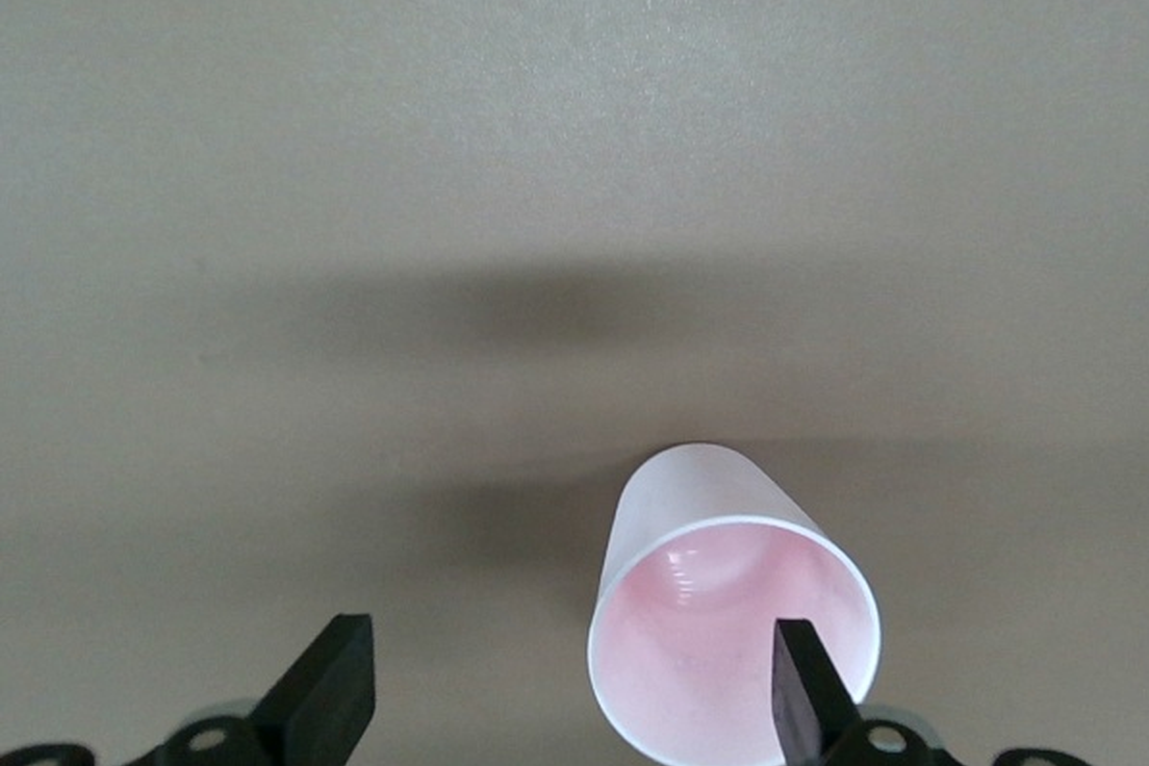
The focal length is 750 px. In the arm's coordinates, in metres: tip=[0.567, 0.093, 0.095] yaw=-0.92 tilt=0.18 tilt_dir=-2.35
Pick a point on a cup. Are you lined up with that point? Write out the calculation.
Cup: pixel (716, 557)
Spot straight below the gripper: (584, 464)
Error right in the image: about 0.045 m
Error up in the image: about -0.035 m
Image right, in the arm's axes = (cos(yaw), sin(yaw)) = (cos(-0.92), sin(-0.92)) = (0.606, -0.796)
Image up, in the arm's axes = (-sin(yaw), cos(yaw)) = (0.796, 0.606)
Move = error right * image right + error up * image up = 0.045 * (0.606, -0.796) + (-0.035) * (0.796, 0.606) = (-0.001, -0.057) m
Goal = tip + move = (0.567, 0.093) + (-0.001, -0.057) = (0.566, 0.036) m
Length of the move = sqrt((-0.001)^2 + (-0.057)^2) = 0.057 m
Lined up (within 0.02 m)? 0.057 >= 0.02, so no
